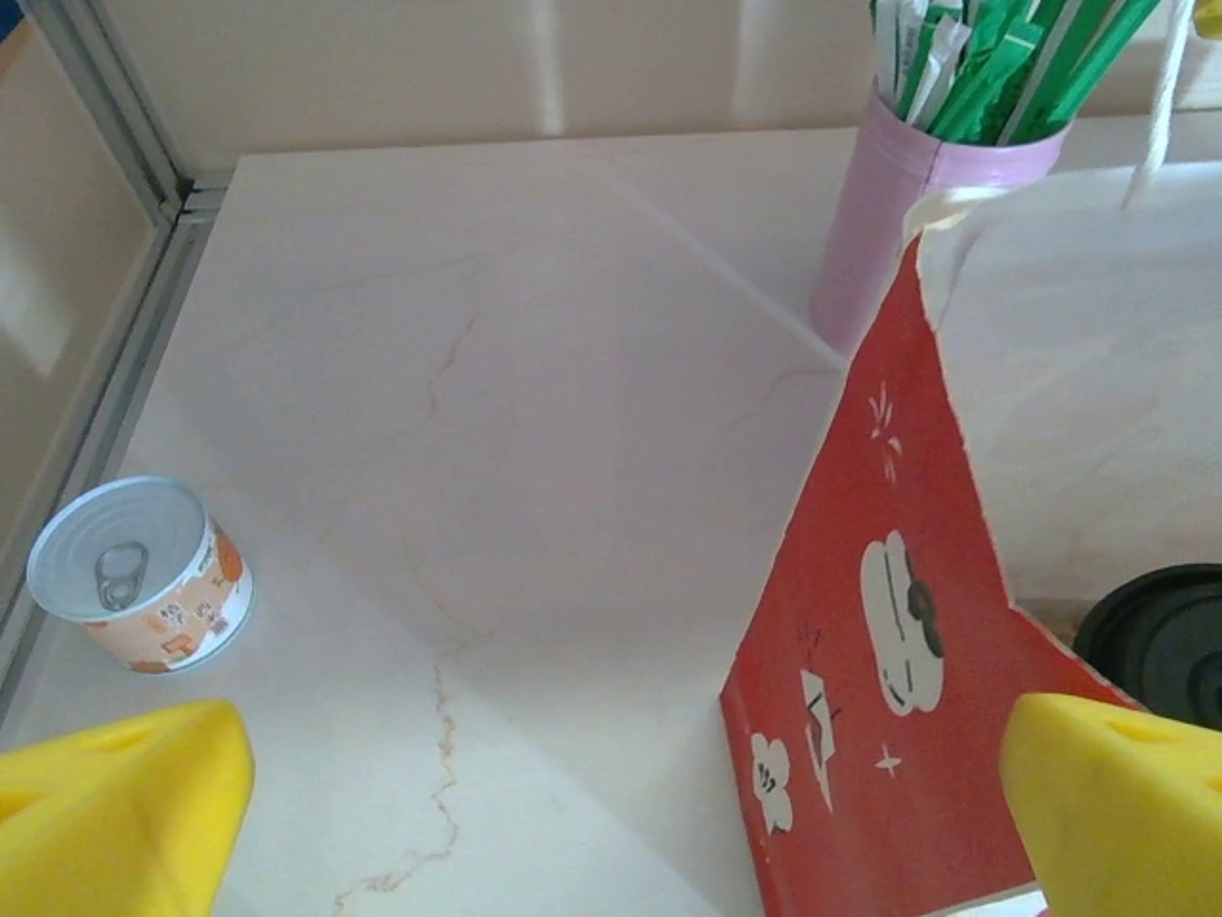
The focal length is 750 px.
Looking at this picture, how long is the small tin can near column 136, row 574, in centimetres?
9.6 cm.
